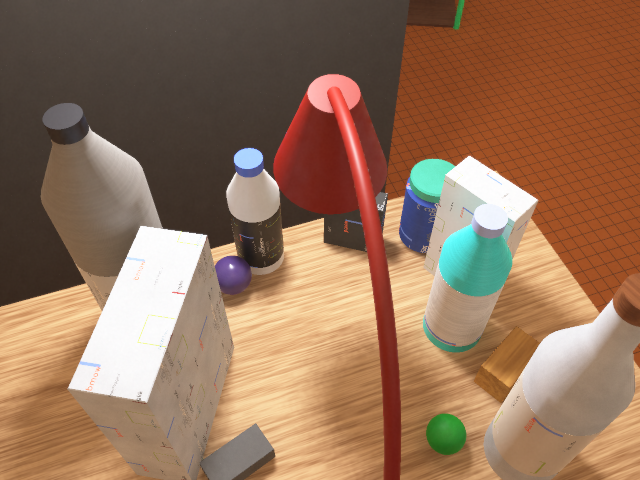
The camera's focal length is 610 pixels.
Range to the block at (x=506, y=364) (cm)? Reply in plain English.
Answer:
Maybe 64 cm.
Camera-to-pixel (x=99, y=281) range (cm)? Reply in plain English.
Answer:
Around 57 cm.
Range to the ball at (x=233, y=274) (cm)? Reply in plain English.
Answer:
Roughly 70 cm from the viewpoint.
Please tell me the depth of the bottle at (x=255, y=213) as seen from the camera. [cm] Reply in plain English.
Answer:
Depth: 66 cm.
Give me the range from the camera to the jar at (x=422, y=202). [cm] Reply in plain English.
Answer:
It's about 70 cm away.
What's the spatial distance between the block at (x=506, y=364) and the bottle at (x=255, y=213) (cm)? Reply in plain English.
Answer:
Roughly 31 cm.
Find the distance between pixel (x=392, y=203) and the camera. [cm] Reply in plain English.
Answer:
I'd say 82 cm.
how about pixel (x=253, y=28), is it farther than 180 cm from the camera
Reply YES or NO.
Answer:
NO
